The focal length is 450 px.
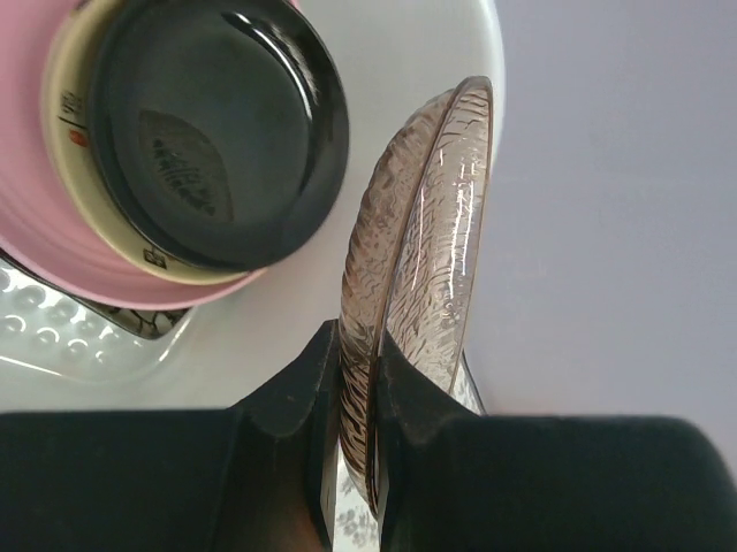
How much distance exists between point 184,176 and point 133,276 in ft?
0.190

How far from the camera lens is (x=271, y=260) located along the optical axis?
0.884 ft

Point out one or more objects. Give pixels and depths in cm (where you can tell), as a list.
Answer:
- pink plate [45, 246]: 20.0 cm
- black plate [213, 125]: 23.3 cm
- white plastic bin [392, 47]: 28.9 cm
- brownish patterned glass plate [430, 207]

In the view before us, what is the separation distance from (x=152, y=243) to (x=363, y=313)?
0.474ft

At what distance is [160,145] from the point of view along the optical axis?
0.215m

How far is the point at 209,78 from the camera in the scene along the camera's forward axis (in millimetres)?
225

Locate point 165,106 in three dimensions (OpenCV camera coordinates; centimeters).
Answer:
(-9.2, -8.3, 21.3)

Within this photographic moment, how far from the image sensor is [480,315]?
584mm

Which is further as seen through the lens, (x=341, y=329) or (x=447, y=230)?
(x=447, y=230)

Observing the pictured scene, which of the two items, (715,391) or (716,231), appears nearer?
(716,231)

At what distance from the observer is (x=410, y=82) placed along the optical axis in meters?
0.295

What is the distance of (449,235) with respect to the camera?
0.689ft

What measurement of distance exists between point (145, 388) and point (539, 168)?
349mm

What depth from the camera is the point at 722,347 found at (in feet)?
1.279

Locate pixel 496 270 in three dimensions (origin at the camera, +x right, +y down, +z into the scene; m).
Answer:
(0.154, -0.011, 0.506)

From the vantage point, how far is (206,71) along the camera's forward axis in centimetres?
22.4

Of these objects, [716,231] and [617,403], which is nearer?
[716,231]

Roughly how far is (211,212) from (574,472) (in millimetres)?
234
